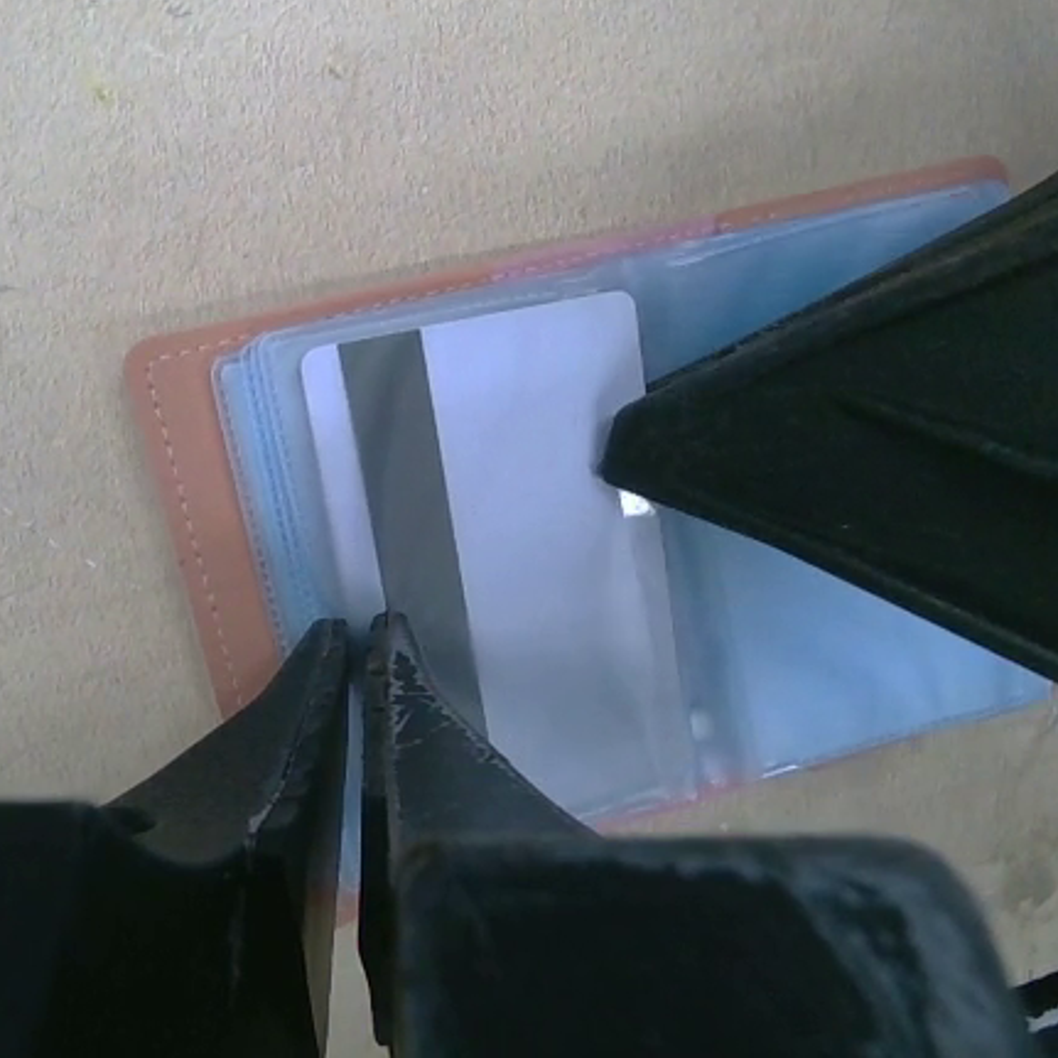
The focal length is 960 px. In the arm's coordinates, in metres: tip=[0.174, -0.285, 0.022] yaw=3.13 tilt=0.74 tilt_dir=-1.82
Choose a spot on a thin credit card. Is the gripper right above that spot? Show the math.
Thin credit card: pixel (479, 524)
Going straight down, the gripper lands at: (346, 617)
Offset right in the image ≈ 0.020 m
Offset up in the image ≈ 0.017 m
Image right, in the arm's axes = (cos(yaw), sin(yaw)) = (cos(3.13), sin(3.13)) = (-1.000, 0.012)
Image up, in the arm's axes = (-sin(yaw), cos(yaw)) = (-0.012, -1.000)
Move = offset right * image right + offset up * image up = 0.020 * (-1.000, 0.012) + 0.017 * (-0.012, -1.000) = (-0.020, -0.017) m
Goal = tip + move = (0.174, -0.285) + (-0.020, -0.017) = (0.154, -0.302) m
Length of the move = sqrt((-0.020)^2 + (-0.017)^2) = 0.026 m
Lined up (within 0.02 m)? 0.026 >= 0.02, so no
